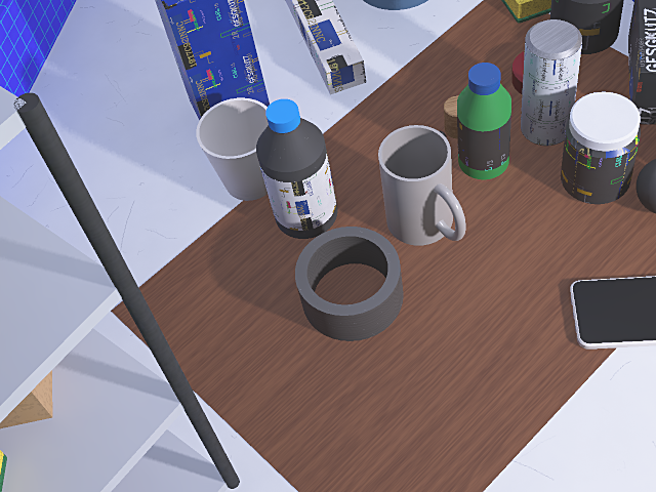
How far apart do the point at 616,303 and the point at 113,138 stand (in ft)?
1.884

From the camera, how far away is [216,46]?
3.297 ft

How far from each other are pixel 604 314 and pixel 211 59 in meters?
0.458

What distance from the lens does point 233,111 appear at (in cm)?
103.1

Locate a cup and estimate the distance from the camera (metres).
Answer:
(235, 137), 1.056 metres

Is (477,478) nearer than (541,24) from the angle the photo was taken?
Yes

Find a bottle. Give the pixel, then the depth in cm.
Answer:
(484, 123), 96.1 cm

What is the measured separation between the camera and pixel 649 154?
1.025 m

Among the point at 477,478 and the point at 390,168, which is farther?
the point at 390,168

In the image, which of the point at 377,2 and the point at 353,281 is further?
the point at 377,2

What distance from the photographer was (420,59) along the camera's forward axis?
113.9cm

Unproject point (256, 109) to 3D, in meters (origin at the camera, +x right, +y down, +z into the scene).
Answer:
(-0.073, -0.139, 1.022)

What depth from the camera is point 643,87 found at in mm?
1003

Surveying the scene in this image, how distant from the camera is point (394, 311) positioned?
0.940 meters

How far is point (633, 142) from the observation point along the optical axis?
3.068ft

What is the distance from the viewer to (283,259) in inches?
39.65

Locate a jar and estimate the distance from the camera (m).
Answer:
(600, 148), 0.926 m

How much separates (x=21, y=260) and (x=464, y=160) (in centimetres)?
52.4

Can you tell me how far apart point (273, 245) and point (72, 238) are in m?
0.217

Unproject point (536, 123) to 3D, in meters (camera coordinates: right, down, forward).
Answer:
(0.212, -0.124, 1.019)
